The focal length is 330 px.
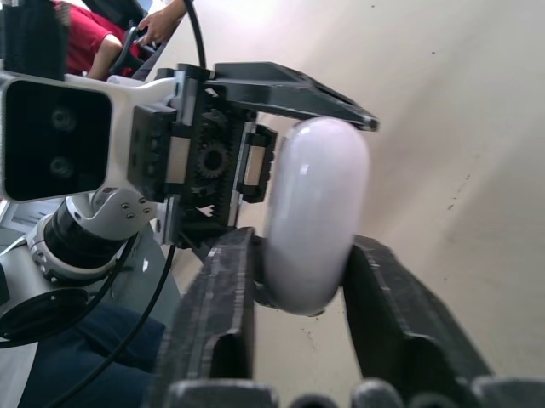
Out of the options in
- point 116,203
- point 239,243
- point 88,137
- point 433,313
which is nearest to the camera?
point 433,313

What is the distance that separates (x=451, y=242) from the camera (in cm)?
14.9

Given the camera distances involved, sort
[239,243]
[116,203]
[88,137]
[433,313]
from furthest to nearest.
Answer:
[116,203] > [88,137] > [239,243] > [433,313]

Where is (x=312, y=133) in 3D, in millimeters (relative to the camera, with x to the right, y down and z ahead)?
(9, -17, 80)

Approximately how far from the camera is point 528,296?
0.405 ft

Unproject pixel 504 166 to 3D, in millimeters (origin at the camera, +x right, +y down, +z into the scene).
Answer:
(102, -17, 146)

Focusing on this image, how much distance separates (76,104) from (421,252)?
0.158m

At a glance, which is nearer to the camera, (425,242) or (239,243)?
(239,243)

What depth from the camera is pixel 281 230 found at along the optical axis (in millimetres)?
80

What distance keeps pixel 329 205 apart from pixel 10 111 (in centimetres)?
10.5

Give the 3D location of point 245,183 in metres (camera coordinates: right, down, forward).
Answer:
(-0.013, -0.010, 0.156)

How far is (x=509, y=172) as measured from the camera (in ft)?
0.471

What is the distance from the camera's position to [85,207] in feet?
0.758

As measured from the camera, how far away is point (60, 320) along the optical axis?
0.271m

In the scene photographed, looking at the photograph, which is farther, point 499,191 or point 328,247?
point 499,191

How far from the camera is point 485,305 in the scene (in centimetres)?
13.1

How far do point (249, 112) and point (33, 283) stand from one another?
0.746 ft

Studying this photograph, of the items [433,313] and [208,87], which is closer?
[433,313]

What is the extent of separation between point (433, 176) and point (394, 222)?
0.030 metres

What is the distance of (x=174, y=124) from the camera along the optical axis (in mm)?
128

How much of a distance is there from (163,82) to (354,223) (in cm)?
10.1

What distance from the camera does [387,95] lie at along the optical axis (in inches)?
8.16

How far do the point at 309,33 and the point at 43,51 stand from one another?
0.231 meters
